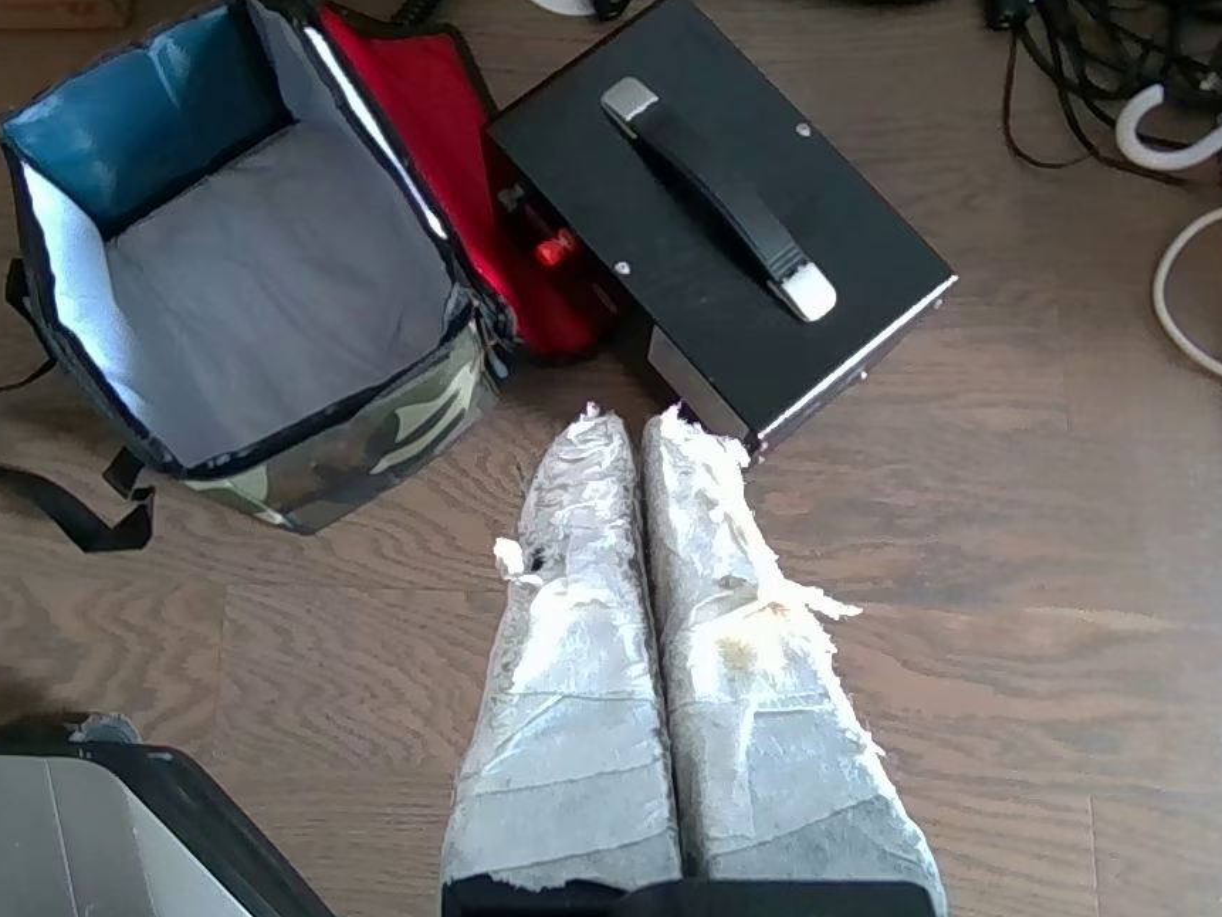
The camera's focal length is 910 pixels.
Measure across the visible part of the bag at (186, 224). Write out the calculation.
Physical size ≈ 33.3 cm
Endpoints: (102, 60), (337, 517)
Apparent size = √((337 − 102)² + (517 − 60)²) = 514 px
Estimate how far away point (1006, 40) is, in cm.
74.4
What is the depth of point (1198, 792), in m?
0.633
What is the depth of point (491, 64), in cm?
75.5
